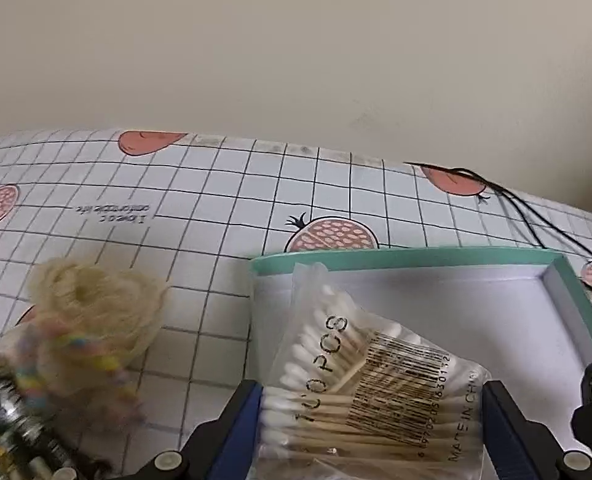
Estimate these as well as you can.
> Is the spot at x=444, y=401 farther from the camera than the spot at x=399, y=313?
No.
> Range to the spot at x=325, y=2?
11.4 in.
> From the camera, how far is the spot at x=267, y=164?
12.5 in.
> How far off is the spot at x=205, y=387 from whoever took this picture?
7.3 in.
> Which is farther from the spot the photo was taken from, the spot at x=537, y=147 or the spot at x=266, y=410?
The spot at x=537, y=147.
